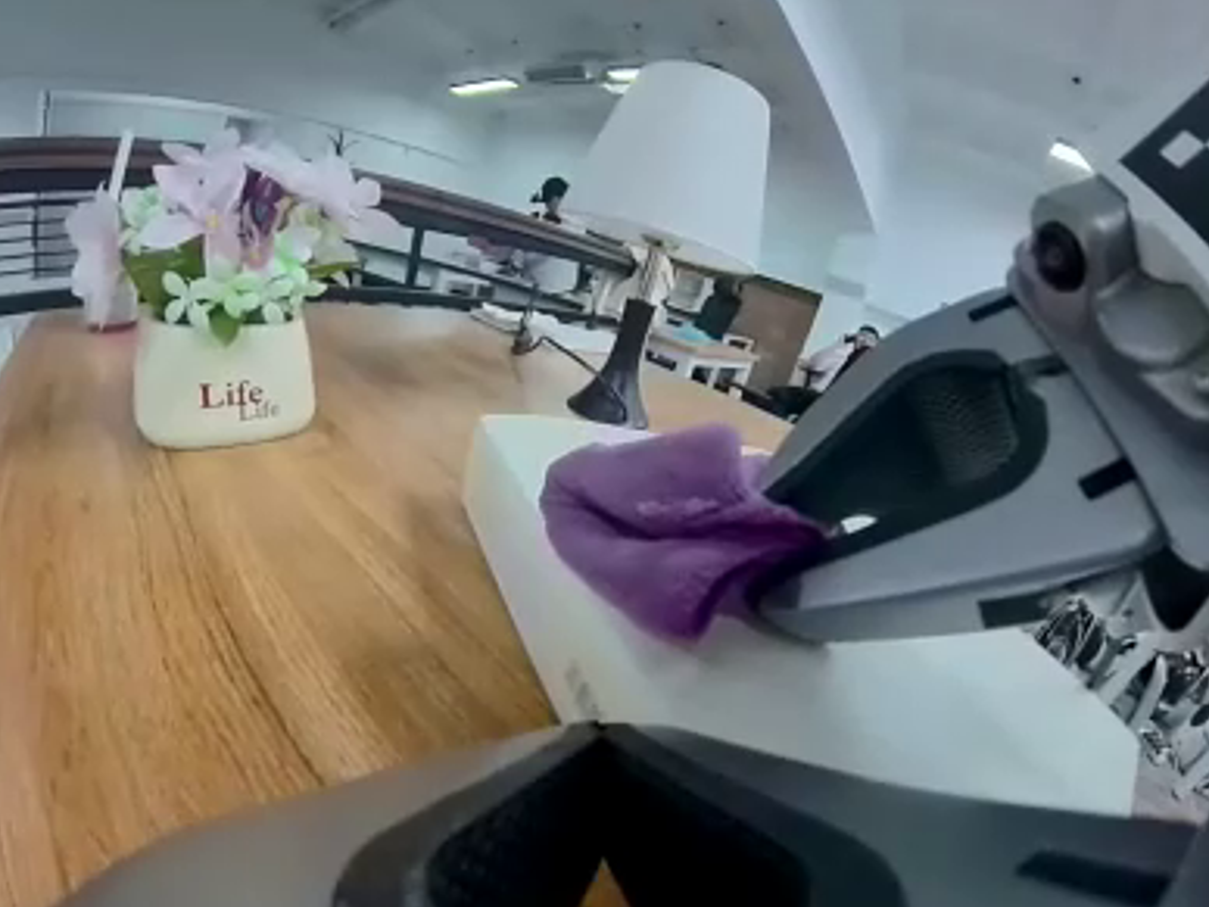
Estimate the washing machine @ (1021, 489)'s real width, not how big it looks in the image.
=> Washing machine not visible
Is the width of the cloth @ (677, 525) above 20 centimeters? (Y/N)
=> N
